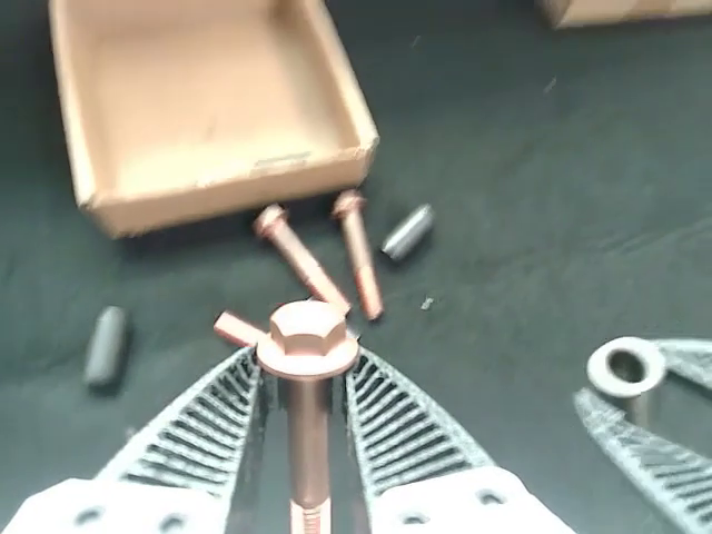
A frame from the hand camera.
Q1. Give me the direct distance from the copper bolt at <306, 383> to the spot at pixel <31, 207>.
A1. 24.1 cm.

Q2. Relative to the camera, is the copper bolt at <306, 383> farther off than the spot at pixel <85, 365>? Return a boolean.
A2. False

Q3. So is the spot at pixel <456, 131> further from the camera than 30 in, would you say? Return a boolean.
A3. False

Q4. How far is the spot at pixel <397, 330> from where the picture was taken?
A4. 28.2 cm.

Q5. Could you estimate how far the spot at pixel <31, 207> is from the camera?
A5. 28.1 cm.

